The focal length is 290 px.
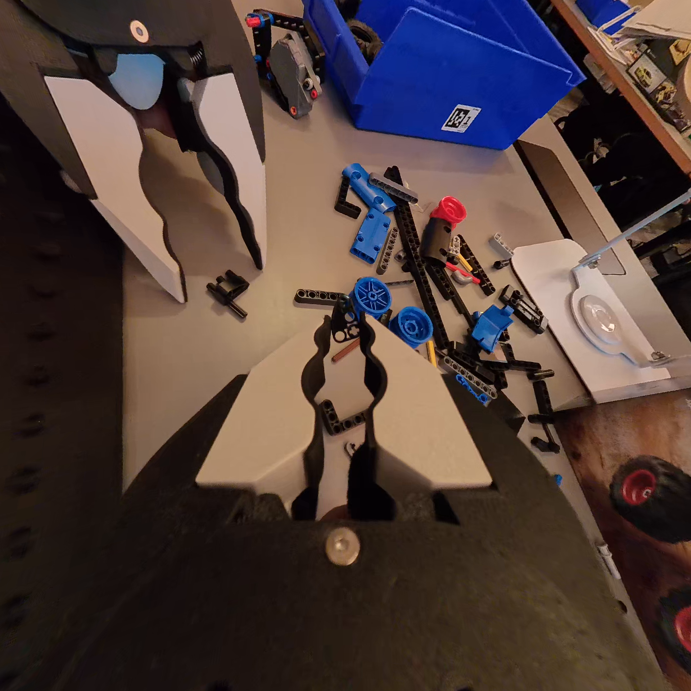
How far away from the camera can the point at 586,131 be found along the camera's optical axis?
1.66m

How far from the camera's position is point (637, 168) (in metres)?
1.45

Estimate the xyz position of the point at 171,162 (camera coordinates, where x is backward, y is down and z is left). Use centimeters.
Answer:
(-21.7, -13.7, 13.0)

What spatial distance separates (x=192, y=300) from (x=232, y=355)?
44mm

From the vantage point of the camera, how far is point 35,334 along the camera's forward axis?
13.3 cm

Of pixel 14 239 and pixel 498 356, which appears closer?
pixel 14 239

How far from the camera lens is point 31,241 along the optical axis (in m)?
0.15

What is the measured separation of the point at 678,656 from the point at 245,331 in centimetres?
36.8

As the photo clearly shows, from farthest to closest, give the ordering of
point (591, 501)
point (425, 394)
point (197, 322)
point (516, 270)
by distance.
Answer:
point (516, 270), point (591, 501), point (197, 322), point (425, 394)

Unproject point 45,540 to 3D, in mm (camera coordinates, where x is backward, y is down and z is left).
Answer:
(-111, 75, 115)

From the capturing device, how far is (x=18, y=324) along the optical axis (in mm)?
132

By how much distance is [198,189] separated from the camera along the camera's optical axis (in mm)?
216

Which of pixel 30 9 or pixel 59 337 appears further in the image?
pixel 59 337

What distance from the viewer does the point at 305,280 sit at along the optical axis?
0.729ft

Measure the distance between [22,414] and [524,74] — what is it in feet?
1.64

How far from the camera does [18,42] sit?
0.10 metres

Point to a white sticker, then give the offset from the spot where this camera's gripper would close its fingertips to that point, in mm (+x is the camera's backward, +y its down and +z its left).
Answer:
(461, 119), offset (-196, -257, -138)

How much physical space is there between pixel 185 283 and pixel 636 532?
1.192 ft

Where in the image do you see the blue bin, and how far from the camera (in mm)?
[429, 93], 301 mm
